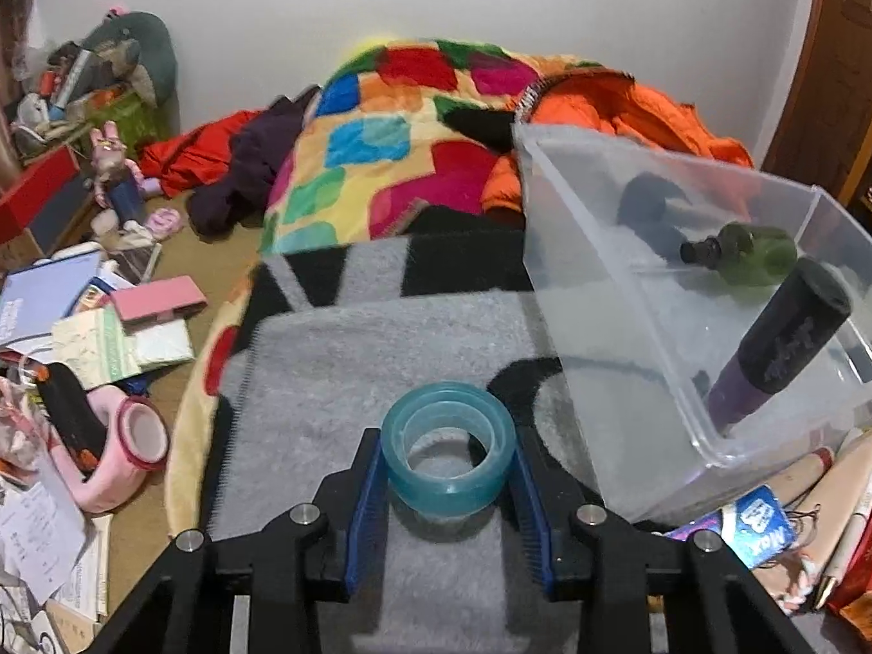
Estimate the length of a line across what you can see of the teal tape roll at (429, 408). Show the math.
Physical size ≈ 4.1 cm
Edges: (435, 383), (465, 516)
Apparent size = sqrt((465 - 435)^2 + (516 - 383)^2) = 136 px
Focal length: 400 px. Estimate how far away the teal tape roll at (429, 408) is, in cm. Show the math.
Distance from the camera = focal length * physical size / apparent size = 400 * 4.1 / 136 = 12.1 cm
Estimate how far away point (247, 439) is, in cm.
14.7
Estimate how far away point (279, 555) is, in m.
0.062
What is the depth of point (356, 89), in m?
0.581
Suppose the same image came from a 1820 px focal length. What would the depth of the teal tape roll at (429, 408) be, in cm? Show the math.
Distance from the camera = focal length * physical size / apparent size = 1820 * 4.1 / 136 = 54.9 cm
